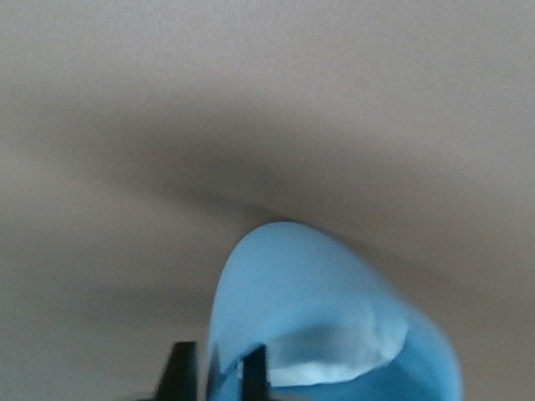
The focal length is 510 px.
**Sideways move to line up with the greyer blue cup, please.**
Right: 0.049 m.

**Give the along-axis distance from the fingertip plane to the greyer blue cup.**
0.036 m.

